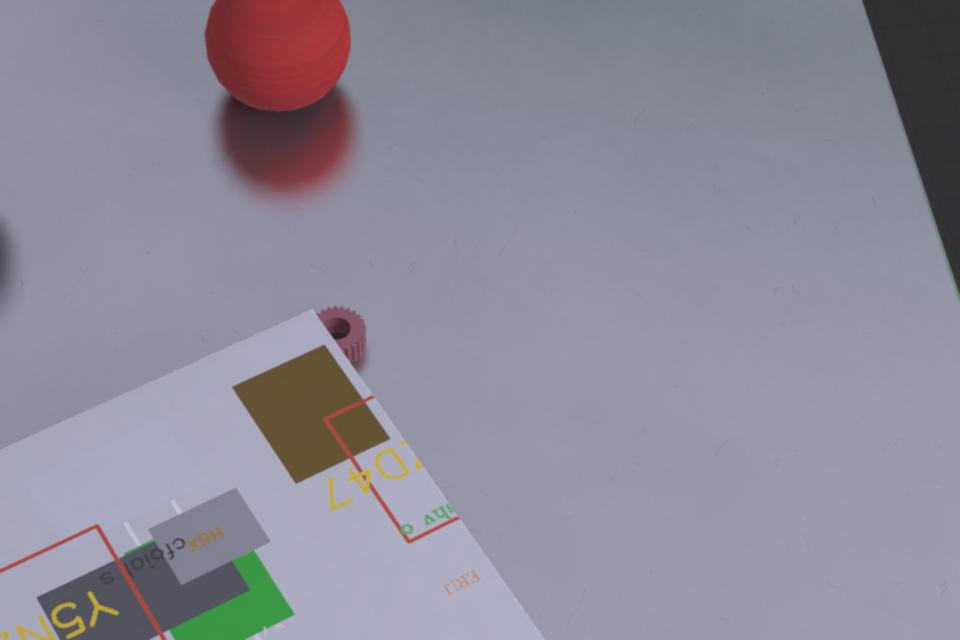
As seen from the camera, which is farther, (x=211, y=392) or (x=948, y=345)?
(x=948, y=345)

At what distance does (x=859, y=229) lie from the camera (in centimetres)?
103.4

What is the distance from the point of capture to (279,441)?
89.1 cm

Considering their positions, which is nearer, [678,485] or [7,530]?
[7,530]

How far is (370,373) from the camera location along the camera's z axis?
3.226 feet

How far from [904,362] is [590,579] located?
6.74 inches

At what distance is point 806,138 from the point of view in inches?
42.01

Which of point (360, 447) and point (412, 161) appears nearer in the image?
point (360, 447)

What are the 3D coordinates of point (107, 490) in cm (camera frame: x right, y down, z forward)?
(-13.7, 6.3, 87.7)

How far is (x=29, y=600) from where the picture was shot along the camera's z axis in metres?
0.848

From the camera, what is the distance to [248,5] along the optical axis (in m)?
1.033

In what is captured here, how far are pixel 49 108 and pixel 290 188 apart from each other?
0.121 metres

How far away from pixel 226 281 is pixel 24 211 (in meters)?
0.098

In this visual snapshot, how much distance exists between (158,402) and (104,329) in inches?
4.10

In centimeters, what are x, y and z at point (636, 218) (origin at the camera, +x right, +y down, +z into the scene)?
(6.8, -4.4, 103.7)

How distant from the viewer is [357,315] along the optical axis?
98.9 centimetres

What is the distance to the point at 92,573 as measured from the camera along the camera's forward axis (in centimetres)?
85.5

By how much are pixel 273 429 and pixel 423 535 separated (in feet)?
0.243

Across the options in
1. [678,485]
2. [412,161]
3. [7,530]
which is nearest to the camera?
[7,530]

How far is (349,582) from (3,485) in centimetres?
13.6

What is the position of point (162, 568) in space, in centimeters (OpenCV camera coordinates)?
(-11.4, 9.0, 85.7)

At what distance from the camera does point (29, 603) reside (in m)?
0.847

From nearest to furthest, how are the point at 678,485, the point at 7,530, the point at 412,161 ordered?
1. the point at 7,530
2. the point at 678,485
3. the point at 412,161
